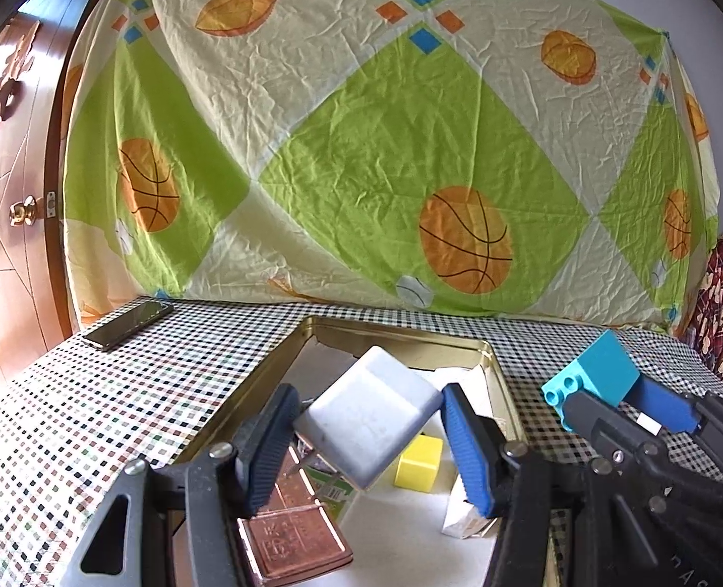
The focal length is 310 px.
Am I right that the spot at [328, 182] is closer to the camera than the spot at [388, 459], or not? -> No
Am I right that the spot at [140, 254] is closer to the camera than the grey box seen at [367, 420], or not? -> No
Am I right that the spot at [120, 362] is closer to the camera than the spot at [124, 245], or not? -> Yes
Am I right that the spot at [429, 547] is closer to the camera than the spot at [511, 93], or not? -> Yes
